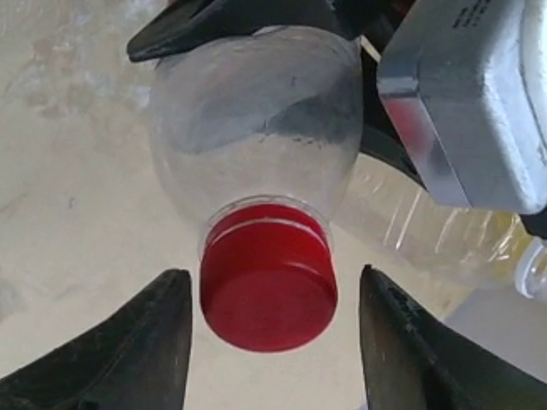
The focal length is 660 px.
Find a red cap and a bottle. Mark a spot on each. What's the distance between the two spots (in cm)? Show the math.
Red cap: pixel (268, 281), depth: about 14.5 cm
Bottle: pixel (253, 117), depth: about 17.8 cm
Gap across the image: about 4.1 cm
Depth gap = 17.8 - 14.5 = 3.3 cm
Total distance = sqrt(gap across the image^2 + depth gap^2) = sqrt(4.1^2 + 3.3^2) = 5.3 cm
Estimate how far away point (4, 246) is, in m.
0.406
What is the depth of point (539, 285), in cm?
34.3
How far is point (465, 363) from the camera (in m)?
0.091
